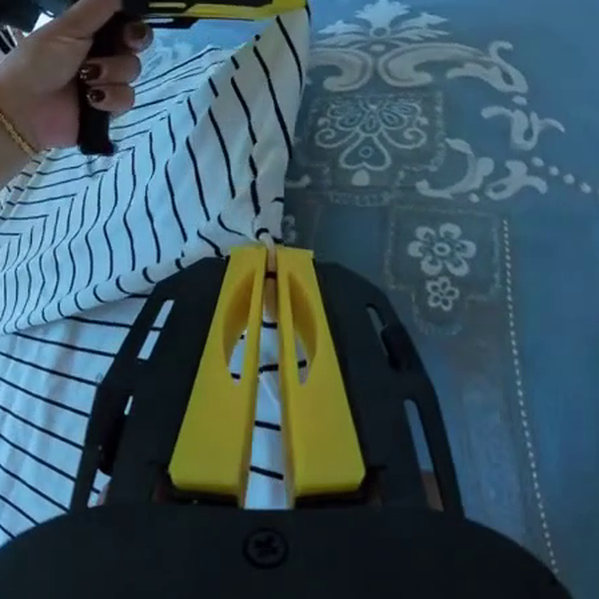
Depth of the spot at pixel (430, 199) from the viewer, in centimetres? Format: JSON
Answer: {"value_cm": 26.7}
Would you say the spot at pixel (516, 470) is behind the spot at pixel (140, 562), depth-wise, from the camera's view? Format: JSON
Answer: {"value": true}
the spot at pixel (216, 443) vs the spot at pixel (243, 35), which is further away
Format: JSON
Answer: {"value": "spot at pixel (243, 35)"}
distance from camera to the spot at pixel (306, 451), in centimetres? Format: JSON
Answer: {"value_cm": 6.7}
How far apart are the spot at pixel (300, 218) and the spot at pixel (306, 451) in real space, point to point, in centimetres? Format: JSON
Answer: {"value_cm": 25.0}
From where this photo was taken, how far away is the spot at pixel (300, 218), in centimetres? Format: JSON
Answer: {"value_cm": 29.9}
